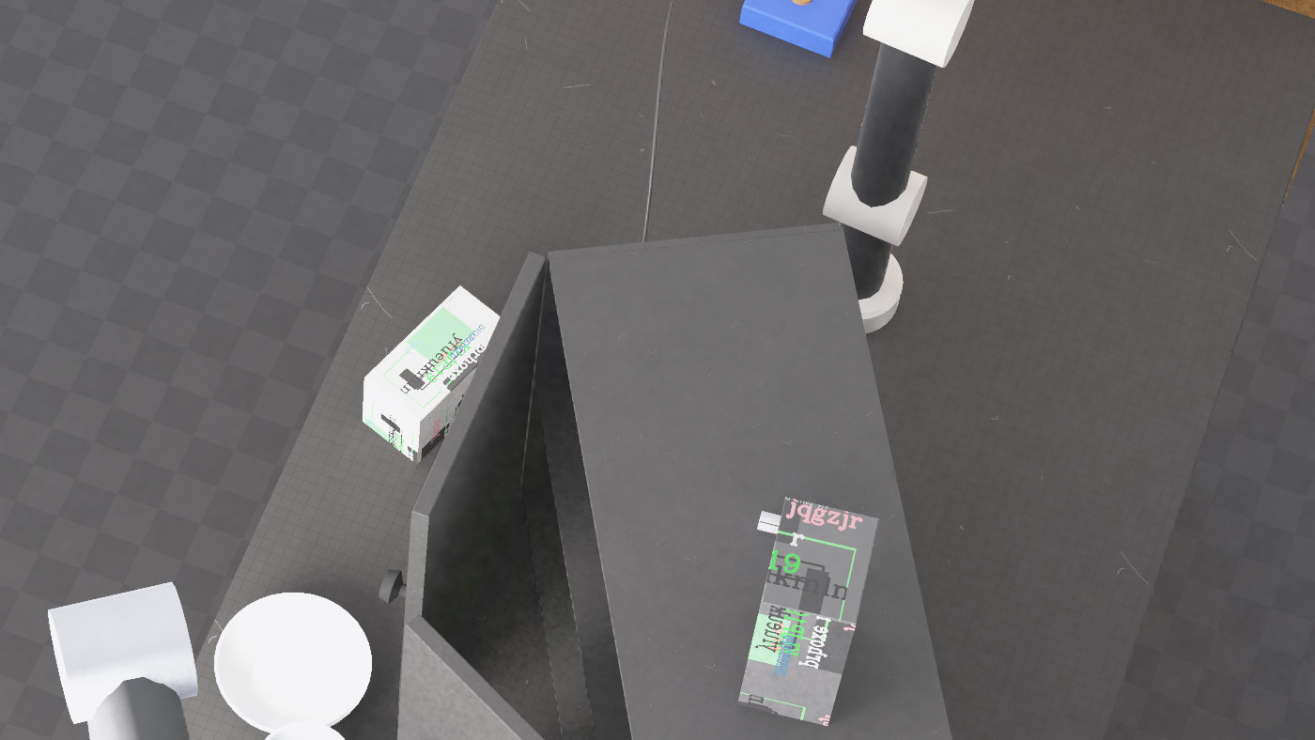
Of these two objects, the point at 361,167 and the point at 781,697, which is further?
the point at 361,167

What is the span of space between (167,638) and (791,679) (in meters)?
0.493

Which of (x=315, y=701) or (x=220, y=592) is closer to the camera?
(x=315, y=701)

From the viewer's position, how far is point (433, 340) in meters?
3.657

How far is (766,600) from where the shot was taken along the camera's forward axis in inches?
118.76

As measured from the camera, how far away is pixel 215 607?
14.964 feet

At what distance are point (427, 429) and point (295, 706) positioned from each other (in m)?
0.265

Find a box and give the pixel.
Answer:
(428, 375)

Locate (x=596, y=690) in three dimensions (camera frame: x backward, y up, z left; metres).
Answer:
(-3.376, -0.251, 0.047)

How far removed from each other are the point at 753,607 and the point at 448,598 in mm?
366

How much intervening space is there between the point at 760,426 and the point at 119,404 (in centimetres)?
153.8

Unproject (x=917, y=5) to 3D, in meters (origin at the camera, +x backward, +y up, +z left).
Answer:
(-3.386, 0.286, -0.204)

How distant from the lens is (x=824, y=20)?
390.6 centimetres

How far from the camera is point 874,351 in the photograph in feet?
12.392

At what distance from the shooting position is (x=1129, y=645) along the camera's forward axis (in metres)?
3.657

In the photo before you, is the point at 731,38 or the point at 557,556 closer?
the point at 557,556

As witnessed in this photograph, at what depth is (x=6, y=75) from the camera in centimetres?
486.1

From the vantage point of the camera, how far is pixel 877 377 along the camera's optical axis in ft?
12.352
